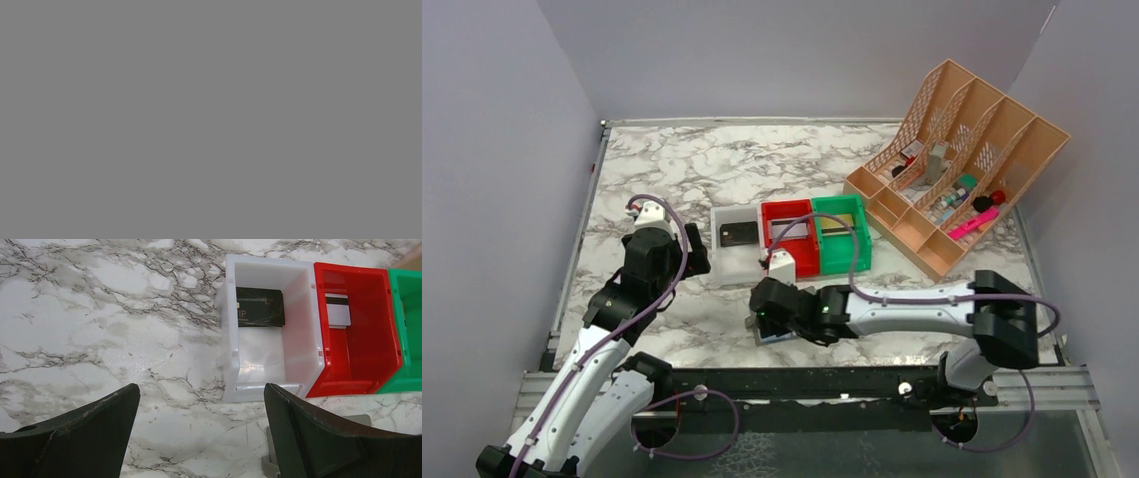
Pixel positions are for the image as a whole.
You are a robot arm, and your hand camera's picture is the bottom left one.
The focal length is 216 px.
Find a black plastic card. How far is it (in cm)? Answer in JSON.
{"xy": [260, 306], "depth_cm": 32.5}
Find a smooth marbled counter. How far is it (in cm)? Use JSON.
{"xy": [99, 313], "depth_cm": 29.6}
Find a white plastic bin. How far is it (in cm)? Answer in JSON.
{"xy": [228, 328], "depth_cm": 25.0}
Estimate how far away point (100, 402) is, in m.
0.105
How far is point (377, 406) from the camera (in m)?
0.363
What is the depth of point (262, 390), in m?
0.282
